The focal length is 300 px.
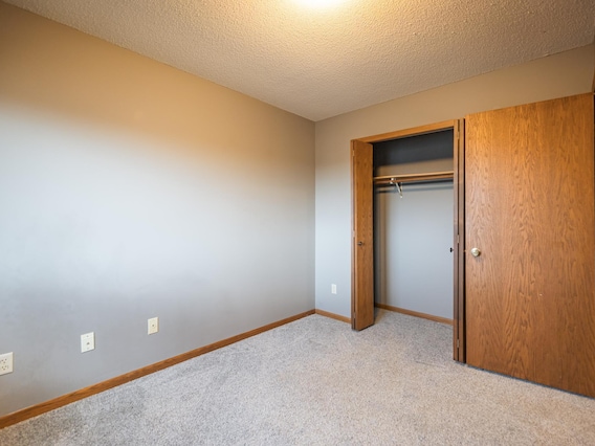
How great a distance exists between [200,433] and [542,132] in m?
2.84

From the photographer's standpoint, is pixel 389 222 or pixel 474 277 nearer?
pixel 474 277

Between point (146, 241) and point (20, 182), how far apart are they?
2.56 ft

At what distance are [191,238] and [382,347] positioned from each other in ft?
6.38

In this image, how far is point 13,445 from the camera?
1602 mm

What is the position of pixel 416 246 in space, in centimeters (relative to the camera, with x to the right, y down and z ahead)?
(140, 28, 344)

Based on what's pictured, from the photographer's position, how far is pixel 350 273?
332 centimetres

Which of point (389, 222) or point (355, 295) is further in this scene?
point (389, 222)

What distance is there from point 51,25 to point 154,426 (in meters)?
2.47

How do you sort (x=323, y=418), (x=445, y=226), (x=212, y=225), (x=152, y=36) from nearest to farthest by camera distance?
(x=323, y=418)
(x=152, y=36)
(x=212, y=225)
(x=445, y=226)

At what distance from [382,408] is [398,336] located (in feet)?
3.89

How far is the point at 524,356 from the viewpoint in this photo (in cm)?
204

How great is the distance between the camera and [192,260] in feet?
8.43

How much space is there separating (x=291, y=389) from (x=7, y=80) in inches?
99.5

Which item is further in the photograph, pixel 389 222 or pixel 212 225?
pixel 389 222

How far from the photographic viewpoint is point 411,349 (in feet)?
8.51

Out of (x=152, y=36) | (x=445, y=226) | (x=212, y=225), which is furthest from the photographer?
(x=445, y=226)

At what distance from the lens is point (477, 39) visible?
1981 mm

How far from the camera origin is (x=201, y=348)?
8.55ft

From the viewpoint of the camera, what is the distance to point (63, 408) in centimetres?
189

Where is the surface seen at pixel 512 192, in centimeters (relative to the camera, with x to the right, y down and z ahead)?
(155, -22, 207)

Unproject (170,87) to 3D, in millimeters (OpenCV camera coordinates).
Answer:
(-1008, -1080, 2418)

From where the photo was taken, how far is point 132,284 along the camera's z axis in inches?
87.8
